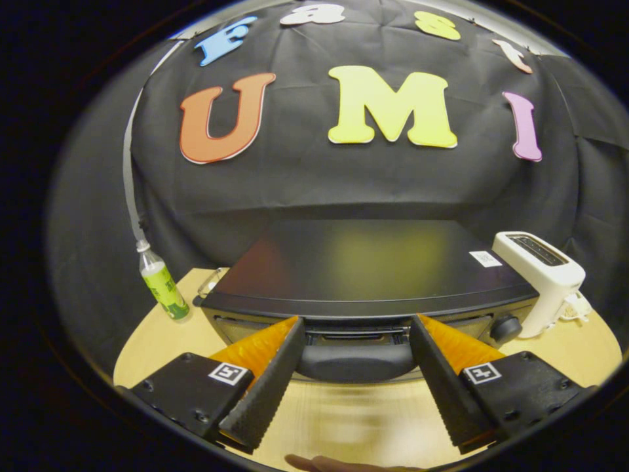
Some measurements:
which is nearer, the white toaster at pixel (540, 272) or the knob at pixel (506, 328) knob
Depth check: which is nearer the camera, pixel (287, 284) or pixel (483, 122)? pixel (287, 284)
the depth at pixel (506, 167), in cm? 40.3
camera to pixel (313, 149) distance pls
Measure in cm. 48.8
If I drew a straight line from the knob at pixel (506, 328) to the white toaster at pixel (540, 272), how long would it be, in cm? 15.7
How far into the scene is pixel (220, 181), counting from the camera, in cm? 52.7
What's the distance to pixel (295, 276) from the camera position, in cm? 19.6
